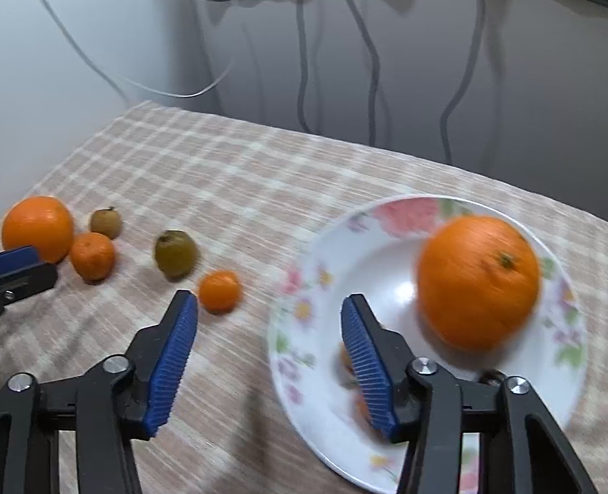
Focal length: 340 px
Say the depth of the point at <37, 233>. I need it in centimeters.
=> 21.7 cm
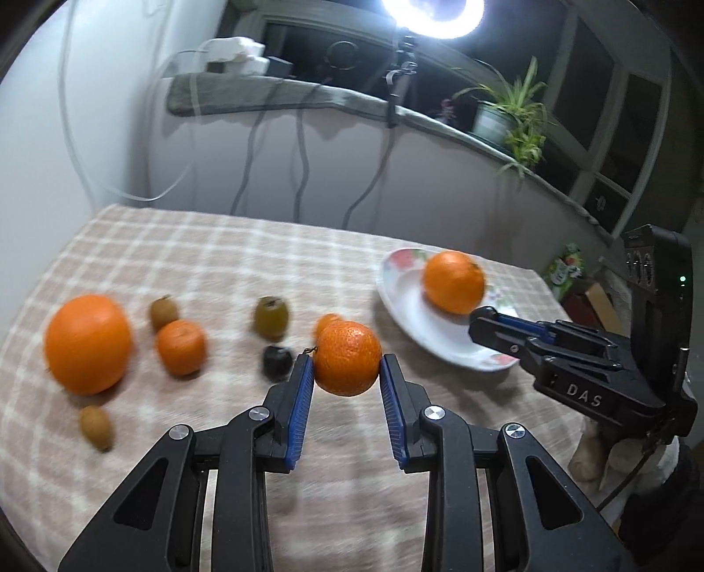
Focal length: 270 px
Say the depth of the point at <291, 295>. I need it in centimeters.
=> 25.1 cm
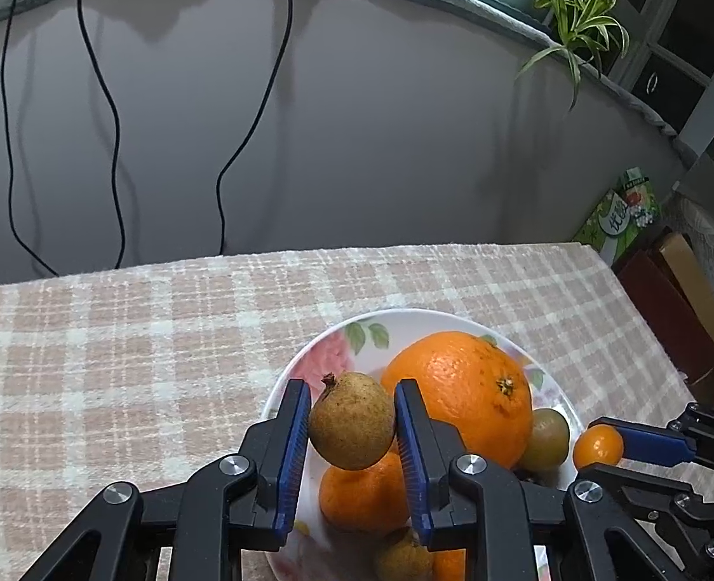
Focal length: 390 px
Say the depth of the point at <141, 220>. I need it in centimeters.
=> 37.5 cm
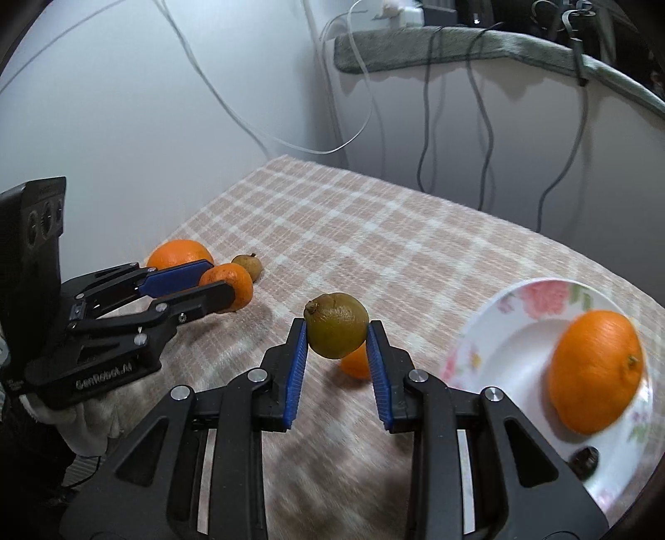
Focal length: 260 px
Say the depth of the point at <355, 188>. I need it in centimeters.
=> 29.6 cm
